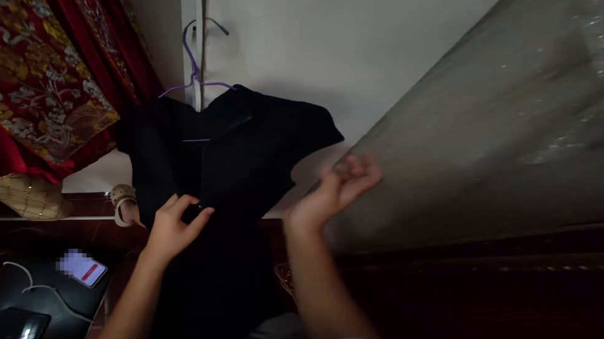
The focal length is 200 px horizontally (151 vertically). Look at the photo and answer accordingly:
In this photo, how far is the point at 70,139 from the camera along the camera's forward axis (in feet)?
0.64

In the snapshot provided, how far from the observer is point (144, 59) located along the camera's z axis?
0.36m

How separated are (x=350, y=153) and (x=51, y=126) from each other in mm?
769

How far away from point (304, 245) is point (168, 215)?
19.3cm

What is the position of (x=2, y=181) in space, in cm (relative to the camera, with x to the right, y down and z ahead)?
(-55.2, 2.5, 16.1)

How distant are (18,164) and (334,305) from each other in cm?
52.0

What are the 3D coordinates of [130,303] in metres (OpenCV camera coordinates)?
(-0.209, 0.260, 0.200)

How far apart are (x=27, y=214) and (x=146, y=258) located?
458 mm

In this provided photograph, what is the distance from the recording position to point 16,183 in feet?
0.60

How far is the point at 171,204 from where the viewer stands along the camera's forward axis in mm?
259

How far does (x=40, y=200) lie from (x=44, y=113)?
335mm

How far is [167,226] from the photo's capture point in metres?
0.24

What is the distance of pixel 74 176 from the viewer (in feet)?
2.25

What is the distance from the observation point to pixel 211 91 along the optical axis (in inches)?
16.75

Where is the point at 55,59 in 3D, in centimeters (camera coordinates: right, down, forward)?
(-29.4, -20.9, 15.4)

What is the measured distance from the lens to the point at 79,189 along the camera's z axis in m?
0.70

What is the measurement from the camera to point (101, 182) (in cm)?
77.7
